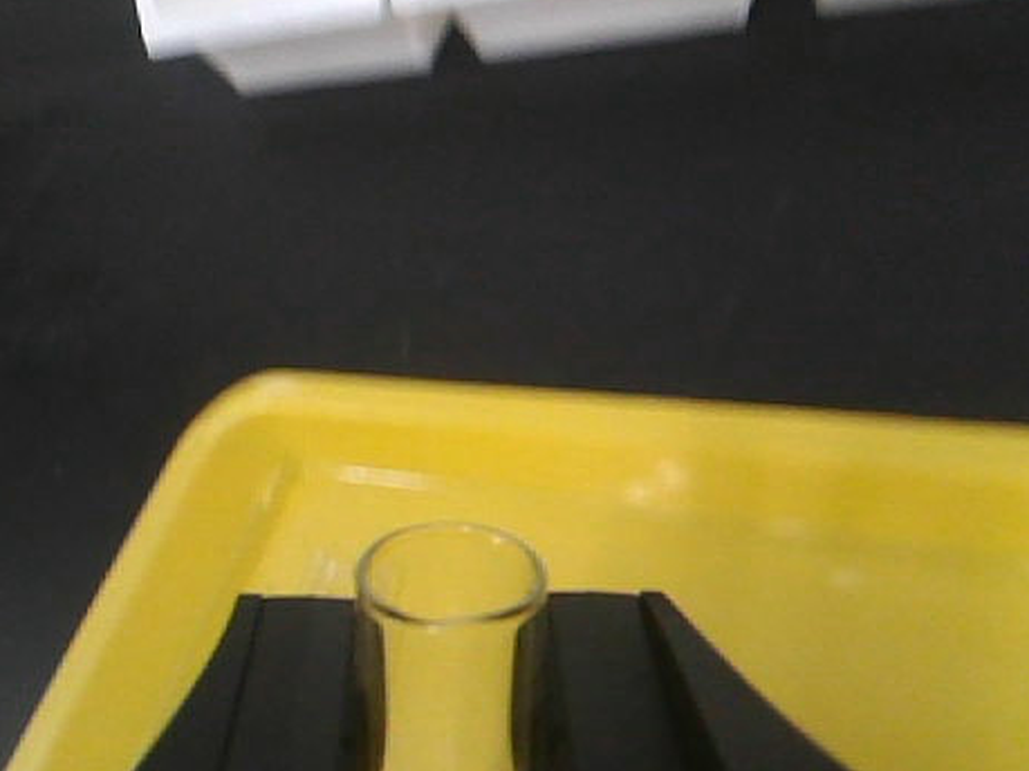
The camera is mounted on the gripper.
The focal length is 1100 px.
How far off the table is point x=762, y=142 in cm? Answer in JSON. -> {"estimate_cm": 0.0}
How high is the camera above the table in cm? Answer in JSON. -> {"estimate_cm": 29.1}
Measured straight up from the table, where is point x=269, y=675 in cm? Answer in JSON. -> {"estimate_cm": 21.7}
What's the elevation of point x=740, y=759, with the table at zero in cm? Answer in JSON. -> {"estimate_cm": 21.0}
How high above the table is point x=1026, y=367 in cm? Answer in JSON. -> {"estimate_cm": 0.0}
